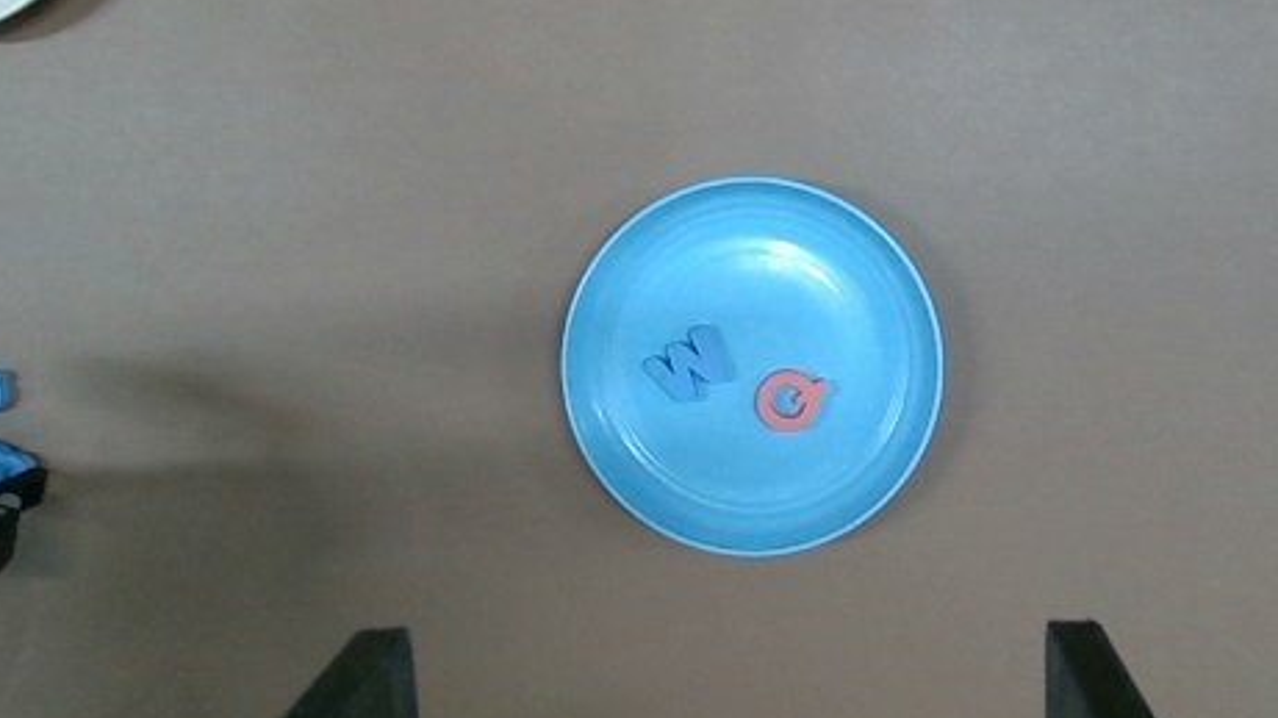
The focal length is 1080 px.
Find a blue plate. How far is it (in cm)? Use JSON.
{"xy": [752, 328], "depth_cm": 57.4}
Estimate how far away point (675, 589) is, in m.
0.59
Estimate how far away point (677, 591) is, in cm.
58.9
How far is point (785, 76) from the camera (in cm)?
57.2
